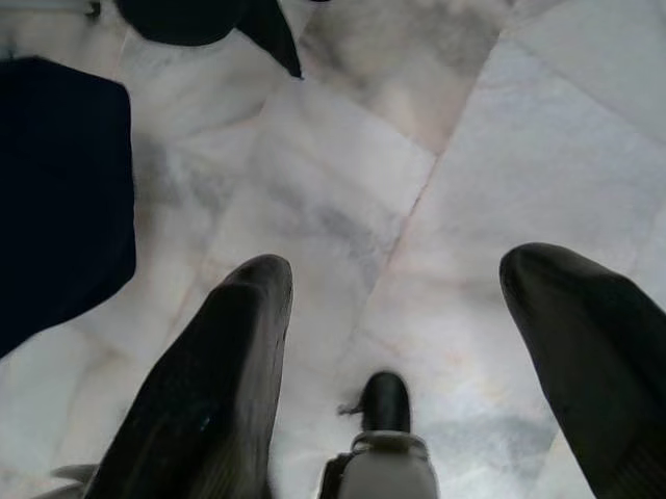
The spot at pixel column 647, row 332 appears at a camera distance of 2.4in.
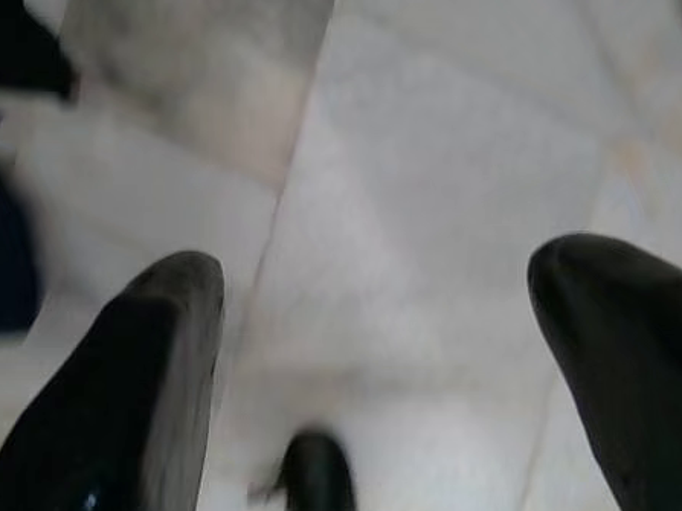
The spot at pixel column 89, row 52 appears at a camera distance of 26.9in.
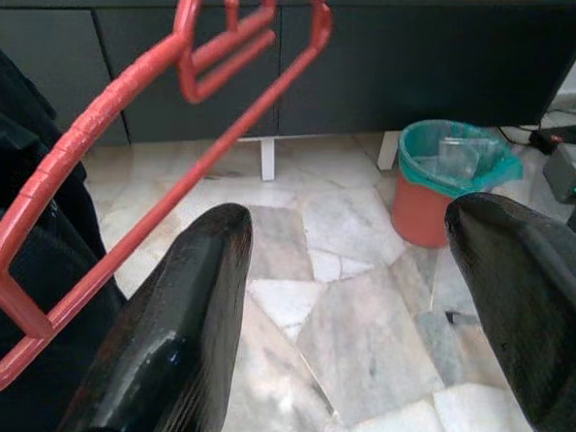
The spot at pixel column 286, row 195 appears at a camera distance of 45.4in.
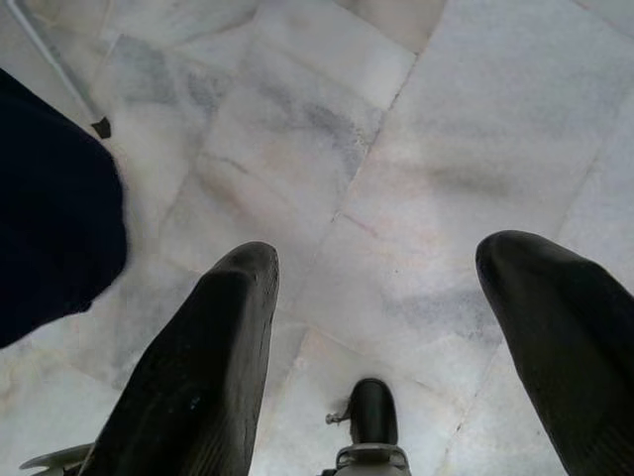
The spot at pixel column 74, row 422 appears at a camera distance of 27.6in.
